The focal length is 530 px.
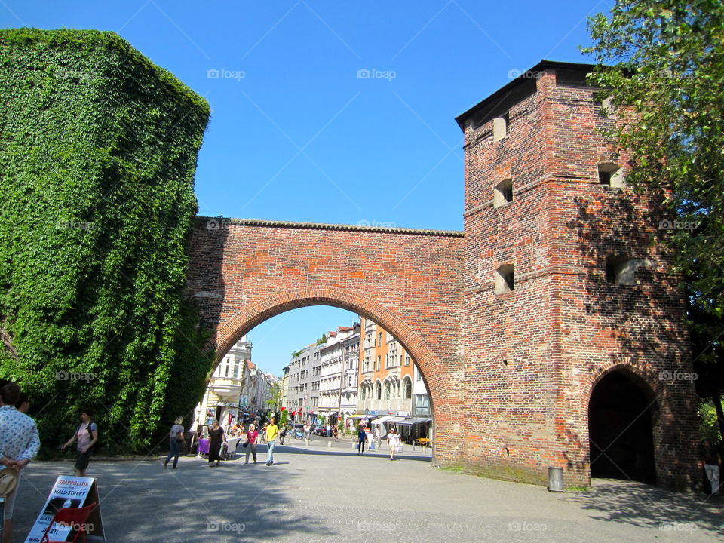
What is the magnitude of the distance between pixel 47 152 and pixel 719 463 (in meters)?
19.8

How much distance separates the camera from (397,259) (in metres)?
18.6

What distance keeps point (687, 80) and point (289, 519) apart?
10.9 metres

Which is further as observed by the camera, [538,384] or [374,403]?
[374,403]

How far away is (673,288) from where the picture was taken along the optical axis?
1461 centimetres

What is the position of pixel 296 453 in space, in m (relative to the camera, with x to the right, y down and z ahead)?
(-2.77, 7.74, 22.62)

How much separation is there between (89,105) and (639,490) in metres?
18.0

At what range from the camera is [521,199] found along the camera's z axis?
16.0 meters

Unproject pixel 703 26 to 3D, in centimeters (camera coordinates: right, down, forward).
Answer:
(662, -476, 1033)

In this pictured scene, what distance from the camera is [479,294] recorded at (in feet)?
56.1

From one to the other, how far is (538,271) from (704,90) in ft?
19.6

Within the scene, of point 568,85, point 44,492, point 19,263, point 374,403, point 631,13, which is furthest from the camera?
point 374,403

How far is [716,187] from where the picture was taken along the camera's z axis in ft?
35.9

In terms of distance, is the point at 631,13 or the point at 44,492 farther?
the point at 631,13

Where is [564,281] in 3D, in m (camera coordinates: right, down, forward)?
(5.42, 0.27, 14.26)

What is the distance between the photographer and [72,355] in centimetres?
1342

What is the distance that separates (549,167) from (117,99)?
41.8ft

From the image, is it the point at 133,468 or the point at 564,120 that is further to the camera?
the point at 564,120

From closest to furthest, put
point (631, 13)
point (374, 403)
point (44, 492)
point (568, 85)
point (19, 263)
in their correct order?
point (44, 492) < point (631, 13) < point (19, 263) < point (568, 85) < point (374, 403)

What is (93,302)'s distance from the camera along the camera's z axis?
1401 centimetres

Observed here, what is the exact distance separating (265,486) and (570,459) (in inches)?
293

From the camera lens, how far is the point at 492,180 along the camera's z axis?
17.4 m

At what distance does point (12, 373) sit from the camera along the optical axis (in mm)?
12797
